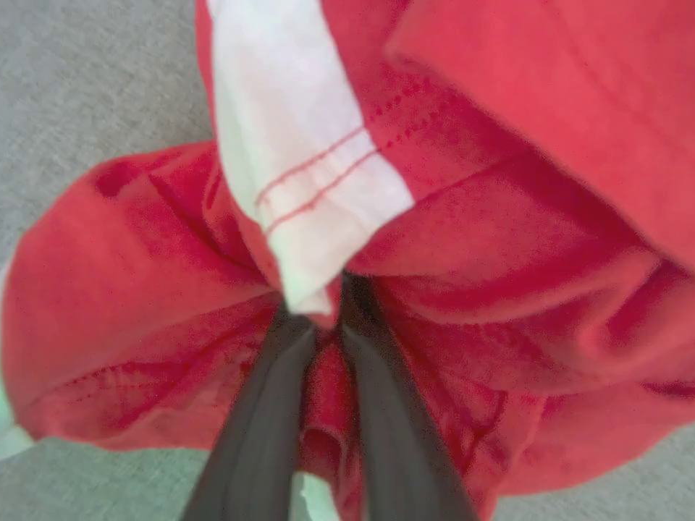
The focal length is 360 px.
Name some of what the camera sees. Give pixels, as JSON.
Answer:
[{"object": "garment", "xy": [142, 348]}]

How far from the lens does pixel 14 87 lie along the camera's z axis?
0.285 ft

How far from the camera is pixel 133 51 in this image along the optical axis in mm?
93

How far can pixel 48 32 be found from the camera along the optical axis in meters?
0.088

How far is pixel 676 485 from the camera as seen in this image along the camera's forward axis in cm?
12.6

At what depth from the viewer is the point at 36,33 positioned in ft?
0.286

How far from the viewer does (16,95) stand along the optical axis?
0.285 feet

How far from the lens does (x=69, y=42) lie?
0.089m

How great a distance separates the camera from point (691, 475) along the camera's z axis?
126mm
